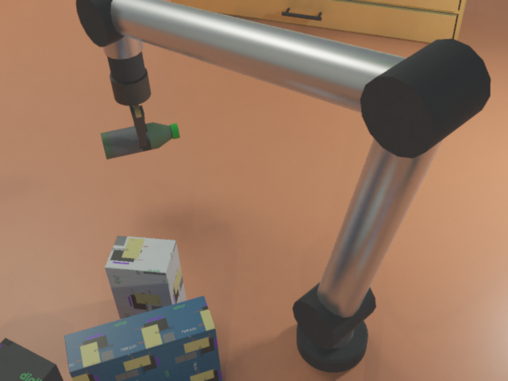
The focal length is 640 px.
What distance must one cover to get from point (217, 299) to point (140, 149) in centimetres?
32.0

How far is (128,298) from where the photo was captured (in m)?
1.038

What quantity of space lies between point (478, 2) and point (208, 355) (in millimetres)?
1433

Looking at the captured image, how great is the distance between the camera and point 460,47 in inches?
24.77

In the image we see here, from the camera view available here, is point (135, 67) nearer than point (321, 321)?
No

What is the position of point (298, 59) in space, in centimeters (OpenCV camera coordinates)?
(5.0, -14.7, 72.0)

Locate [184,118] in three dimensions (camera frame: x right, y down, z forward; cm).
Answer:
(-16.4, -16.9, 152.0)

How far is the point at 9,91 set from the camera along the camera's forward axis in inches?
64.09

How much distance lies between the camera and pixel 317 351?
1009 mm

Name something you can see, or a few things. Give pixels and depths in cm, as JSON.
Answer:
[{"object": "box", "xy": [144, 275], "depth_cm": 99.0}]

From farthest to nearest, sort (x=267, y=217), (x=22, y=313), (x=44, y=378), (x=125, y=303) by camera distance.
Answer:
1. (x=267, y=217)
2. (x=22, y=313)
3. (x=125, y=303)
4. (x=44, y=378)

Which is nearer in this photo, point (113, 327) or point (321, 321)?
point (113, 327)

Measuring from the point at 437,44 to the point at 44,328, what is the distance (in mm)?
806

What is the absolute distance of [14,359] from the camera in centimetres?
96.6

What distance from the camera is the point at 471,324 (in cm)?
107.7

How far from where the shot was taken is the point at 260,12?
1.819 m

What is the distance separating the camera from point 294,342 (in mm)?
1063

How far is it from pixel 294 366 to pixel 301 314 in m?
0.104
